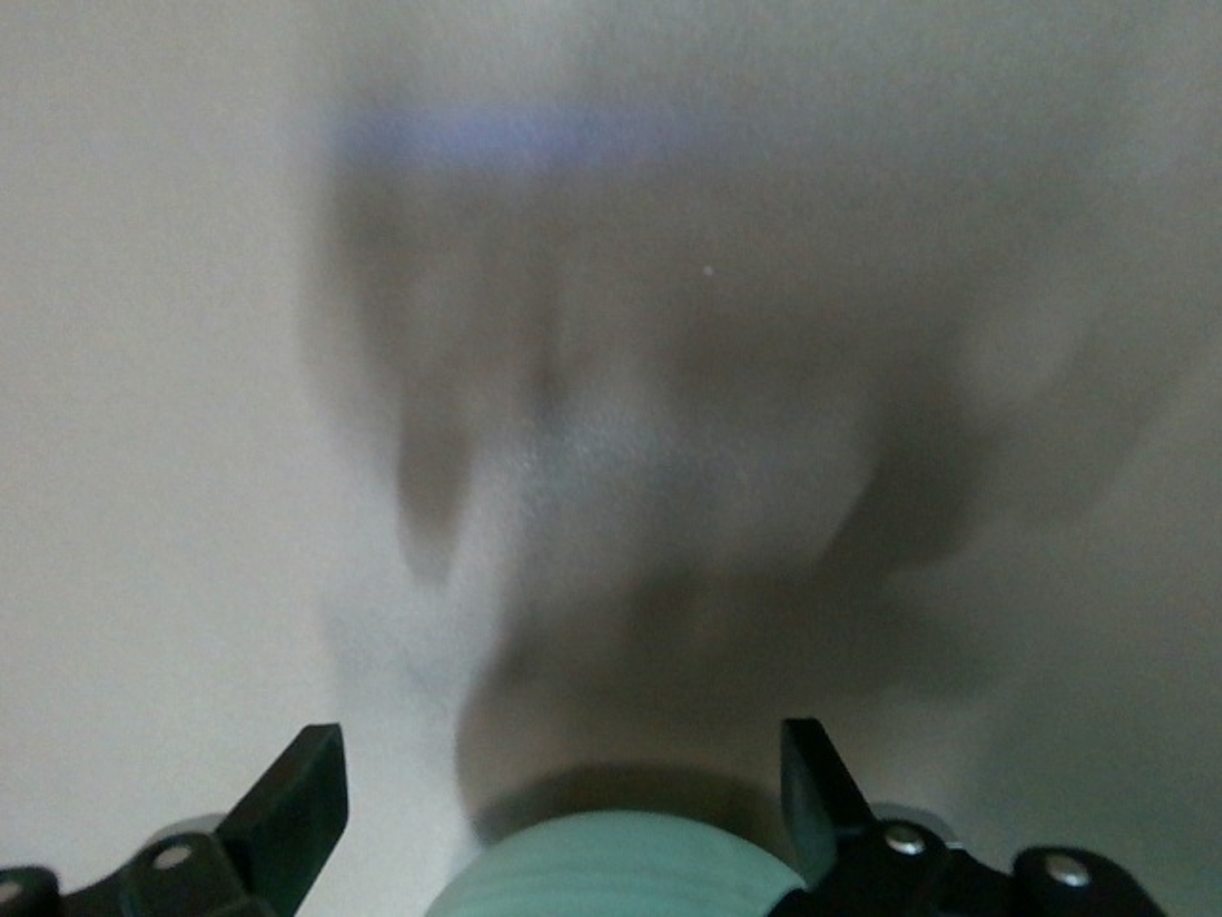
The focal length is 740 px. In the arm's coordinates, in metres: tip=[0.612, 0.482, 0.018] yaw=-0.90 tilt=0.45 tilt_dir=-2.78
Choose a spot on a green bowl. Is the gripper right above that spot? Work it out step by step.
Green bowl: at (600, 864)
Going straight down, the gripper lands at: (581, 669)
Gap right in the image ≈ 0.009 m
Gap up in the image ≈ -0.029 m
Image right, in the arm's axes = (cos(yaw), sin(yaw)) = (cos(-0.90), sin(-0.90)) = (0.622, -0.783)
Image up, in the arm's axes = (-sin(yaw), cos(yaw)) = (0.783, 0.622)
Move = gap right * image right + gap up * image up = 0.009 * (0.622, -0.783) + (-0.029) * (0.783, 0.622) = (-0.017, -0.025) m
Goal = tip + move = (0.612, 0.482) + (-0.017, -0.025) = (0.595, 0.457) m
Length of the move = sqrt((-0.017)^2 + (-0.025)^2) = 0.030 m
Lined up (within 0.02 m)? 0.030 >= 0.02, so no
